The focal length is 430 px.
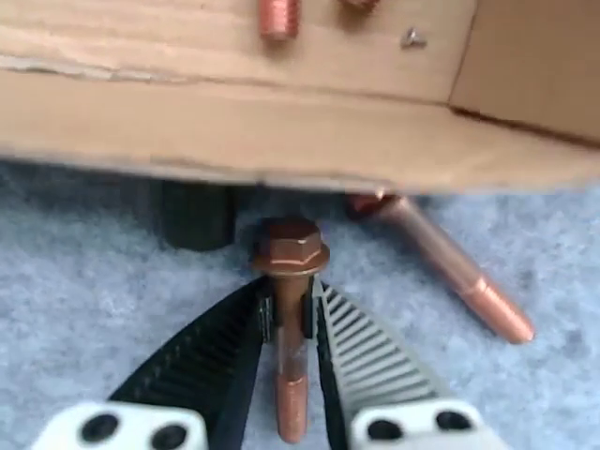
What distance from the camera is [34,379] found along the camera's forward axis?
0.124 meters

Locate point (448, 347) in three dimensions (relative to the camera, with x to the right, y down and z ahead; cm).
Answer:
(4.4, 3.6, 12.1)

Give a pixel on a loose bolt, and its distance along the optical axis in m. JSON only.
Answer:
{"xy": [441, 267], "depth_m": 0.105}

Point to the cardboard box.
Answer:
(282,123)

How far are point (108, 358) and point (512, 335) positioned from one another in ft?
0.363

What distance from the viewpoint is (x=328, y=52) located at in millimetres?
94

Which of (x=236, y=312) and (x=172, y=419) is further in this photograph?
(x=236, y=312)

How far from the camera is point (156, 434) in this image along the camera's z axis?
0.233ft

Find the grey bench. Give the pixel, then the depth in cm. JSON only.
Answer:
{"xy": [85, 282], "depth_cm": 11.2}

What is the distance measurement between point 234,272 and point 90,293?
39 millimetres

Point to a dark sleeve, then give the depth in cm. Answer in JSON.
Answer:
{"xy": [195, 214], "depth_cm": 9.9}

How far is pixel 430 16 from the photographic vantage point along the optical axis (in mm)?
91

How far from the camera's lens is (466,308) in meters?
0.117

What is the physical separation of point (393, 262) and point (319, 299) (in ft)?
0.073

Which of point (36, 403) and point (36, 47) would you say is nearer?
point (36, 47)

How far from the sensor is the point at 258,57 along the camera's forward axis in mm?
94

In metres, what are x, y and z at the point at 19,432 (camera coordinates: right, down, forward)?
(-0.087, 0.068, 0.134)

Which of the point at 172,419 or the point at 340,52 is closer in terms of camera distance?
the point at 172,419

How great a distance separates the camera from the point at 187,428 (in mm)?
71

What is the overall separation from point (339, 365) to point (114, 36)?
0.277 ft

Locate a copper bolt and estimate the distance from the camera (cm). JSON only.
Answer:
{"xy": [289, 251], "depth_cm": 10.3}

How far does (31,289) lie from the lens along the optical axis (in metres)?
0.112
